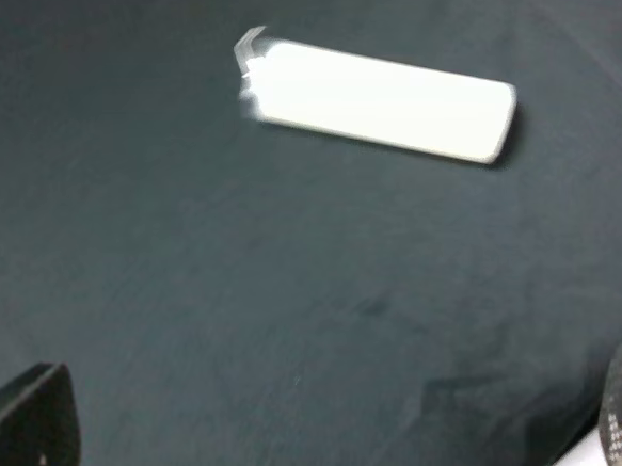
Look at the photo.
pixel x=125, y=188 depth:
42 cm
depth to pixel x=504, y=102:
39 cm
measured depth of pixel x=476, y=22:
45 cm
